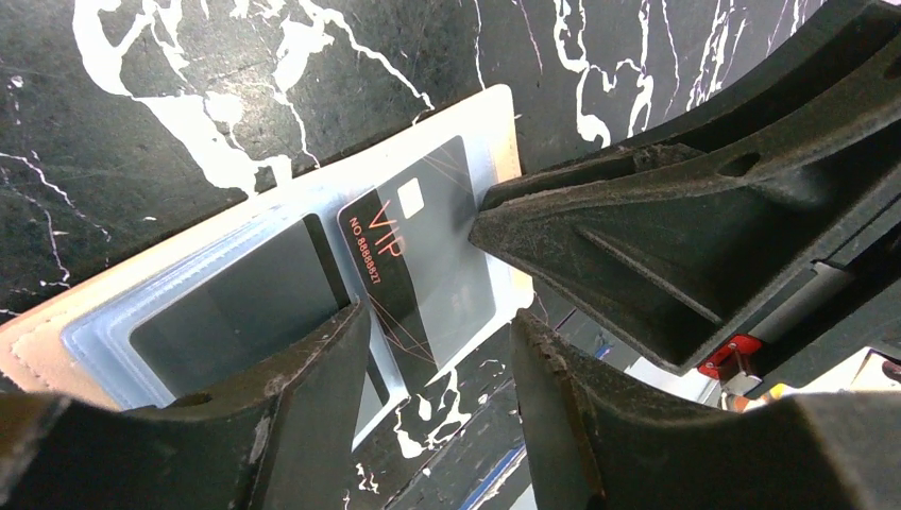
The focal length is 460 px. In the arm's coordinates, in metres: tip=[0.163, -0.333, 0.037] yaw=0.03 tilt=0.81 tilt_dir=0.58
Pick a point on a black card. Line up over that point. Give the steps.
Black card: pixel (408, 220)
Going straight down, the gripper lands at: (407, 295)
Error right in the image: about 0.003 m
Error up in the image: about 0.027 m
Image right, in the arm's axes = (cos(yaw), sin(yaw)) = (cos(0.03), sin(0.03)) = (1.000, 0.030)
Image up, in the arm's axes = (-sin(yaw), cos(yaw)) = (-0.030, 1.000)
Move = error right * image right + error up * image up = 0.003 * (1.000, 0.030) + 0.027 * (-0.030, 1.000) = (0.002, 0.027) m
New position = tip + move = (0.163, -0.333) + (0.002, 0.027) = (0.165, -0.306) m
Length of the move = sqrt(0.002^2 + 0.027^2) = 0.027 m
Lined up already (within 0.02 m)? 0.027 >= 0.02, so no
